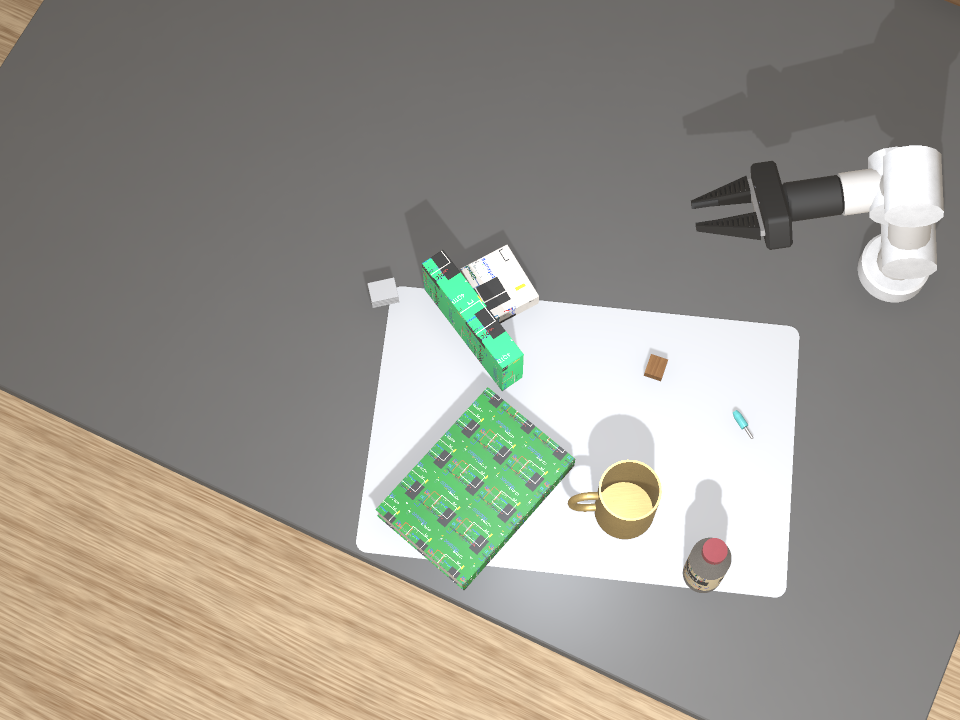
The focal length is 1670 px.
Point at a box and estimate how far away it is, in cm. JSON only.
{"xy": [472, 320], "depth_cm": 214.9}
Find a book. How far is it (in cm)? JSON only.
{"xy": [475, 488], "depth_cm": 213.4}
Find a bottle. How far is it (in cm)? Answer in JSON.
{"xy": [707, 565], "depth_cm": 202.0}
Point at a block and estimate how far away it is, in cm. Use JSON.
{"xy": [383, 292], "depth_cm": 223.8}
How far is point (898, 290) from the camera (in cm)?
222.1
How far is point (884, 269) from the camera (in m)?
2.17
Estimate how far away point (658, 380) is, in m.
2.21
